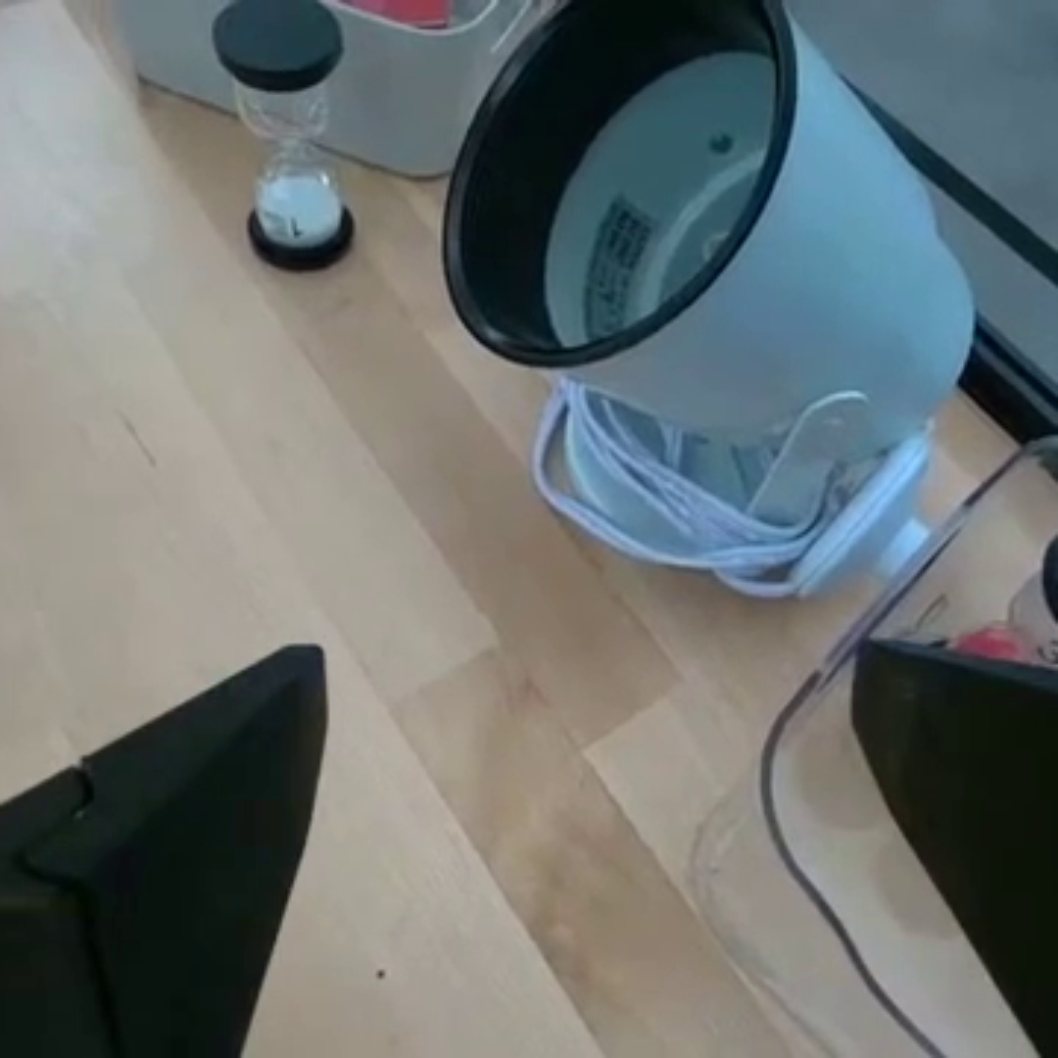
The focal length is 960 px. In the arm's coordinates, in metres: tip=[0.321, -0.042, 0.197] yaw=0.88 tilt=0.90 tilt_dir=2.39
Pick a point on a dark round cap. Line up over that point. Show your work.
Dark round cap: pixel (298, 60)
Spot straight below the gripper: (497, 945)
Gap right in the picture ≈ -0.080 m
Gap up in the picture ≈ 0.275 m
Picture right, in the arm's axes = (cos(yaw), sin(yaw)) = (cos(0.88), sin(0.88)) = (0.637, 0.771)
Picture up, in the arm's axes = (-sin(yaw), cos(yaw)) = (-0.771, 0.637)
Move = gap right × picture right + gap up × picture up = -0.080 × (0.637, 0.771) + 0.275 × (-0.771, 0.637) = (-0.263, 0.113) m
Target = tip + move = (0.321, -0.042) + (-0.263, 0.113) = (0.058, 0.071) m
Distance to move = √((-0.263)² + 0.113²) = 0.286 m
Lined up before the move (within 0.02 m)? 0.286 ≥ 0.02, so no
